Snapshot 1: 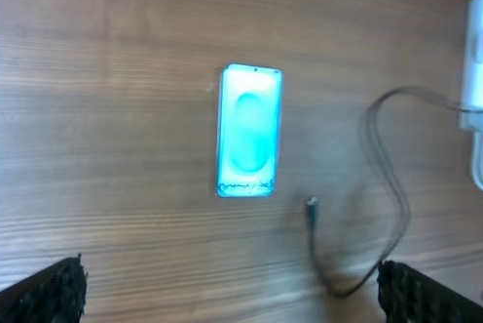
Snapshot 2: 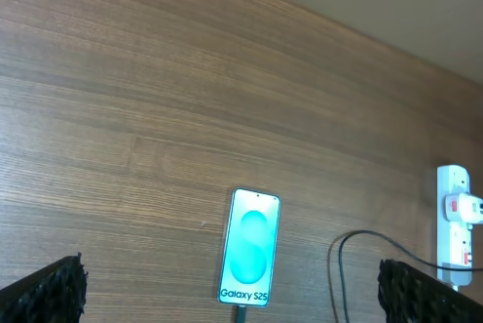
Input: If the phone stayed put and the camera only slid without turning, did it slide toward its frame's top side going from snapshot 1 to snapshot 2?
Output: Yes
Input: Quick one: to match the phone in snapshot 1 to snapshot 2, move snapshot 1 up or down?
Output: Down
